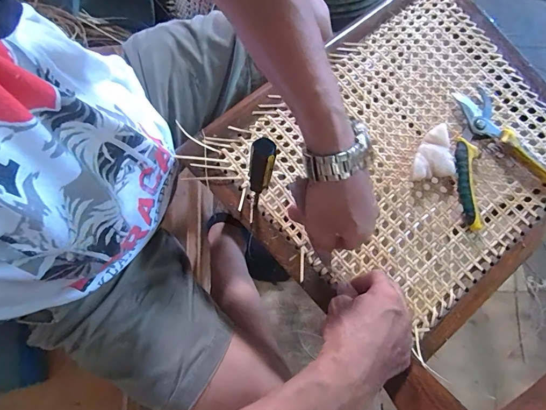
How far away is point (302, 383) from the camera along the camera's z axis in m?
0.252

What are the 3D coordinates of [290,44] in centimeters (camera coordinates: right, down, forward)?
(1.5, -12.7, 26.0)

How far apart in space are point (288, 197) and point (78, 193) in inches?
9.00

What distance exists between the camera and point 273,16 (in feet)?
0.847

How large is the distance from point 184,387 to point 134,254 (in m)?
0.176

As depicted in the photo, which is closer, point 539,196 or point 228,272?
point 539,196

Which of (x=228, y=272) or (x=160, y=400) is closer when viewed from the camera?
(x=160, y=400)

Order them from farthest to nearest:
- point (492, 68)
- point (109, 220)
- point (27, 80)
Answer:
1. point (492, 68)
2. point (109, 220)
3. point (27, 80)

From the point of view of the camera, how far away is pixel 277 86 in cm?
29.3

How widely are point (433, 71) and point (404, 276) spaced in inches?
11.49

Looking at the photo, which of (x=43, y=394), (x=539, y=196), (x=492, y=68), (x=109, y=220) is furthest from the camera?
(x=43, y=394)

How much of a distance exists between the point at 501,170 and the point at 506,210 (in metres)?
0.053

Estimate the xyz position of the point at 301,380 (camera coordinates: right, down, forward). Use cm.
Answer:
(2.3, 13.7, 25.5)

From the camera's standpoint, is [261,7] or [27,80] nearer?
[27,80]

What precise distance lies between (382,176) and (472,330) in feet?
1.922

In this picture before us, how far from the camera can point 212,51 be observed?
503 millimetres

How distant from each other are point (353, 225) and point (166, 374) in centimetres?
29.4

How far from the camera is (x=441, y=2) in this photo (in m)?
0.474

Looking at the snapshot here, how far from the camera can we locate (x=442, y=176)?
0.408 metres

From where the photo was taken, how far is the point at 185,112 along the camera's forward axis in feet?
1.700

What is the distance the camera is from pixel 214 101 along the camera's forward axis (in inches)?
21.05

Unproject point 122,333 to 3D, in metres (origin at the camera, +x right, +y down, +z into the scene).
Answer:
(-0.183, 0.157, 0.416)

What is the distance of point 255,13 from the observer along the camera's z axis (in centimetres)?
26.7
